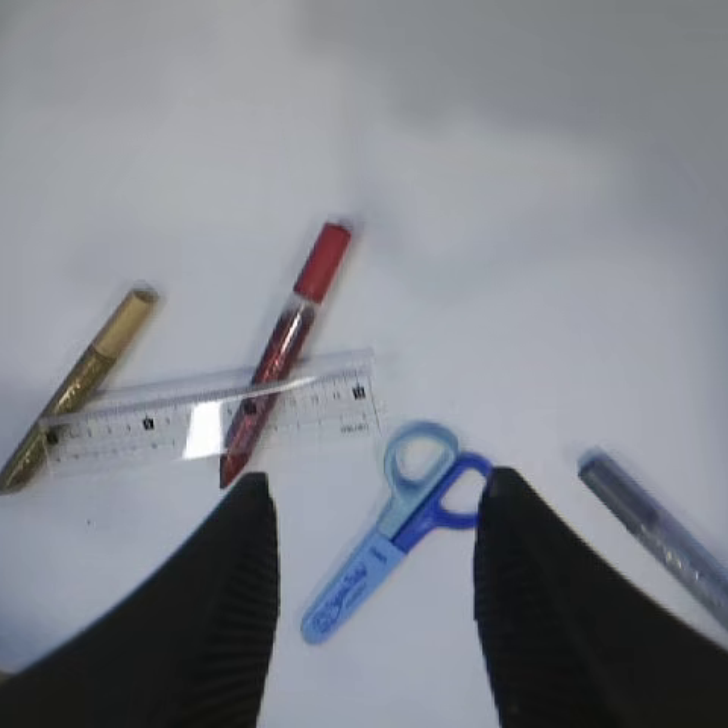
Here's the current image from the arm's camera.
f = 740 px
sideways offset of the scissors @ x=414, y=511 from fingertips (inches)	0.8 right
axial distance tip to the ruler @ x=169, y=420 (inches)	7.5
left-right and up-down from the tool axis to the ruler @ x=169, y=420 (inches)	3.4 left, then 3.9 down
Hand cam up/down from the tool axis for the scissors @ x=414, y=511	down
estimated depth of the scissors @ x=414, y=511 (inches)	12.8
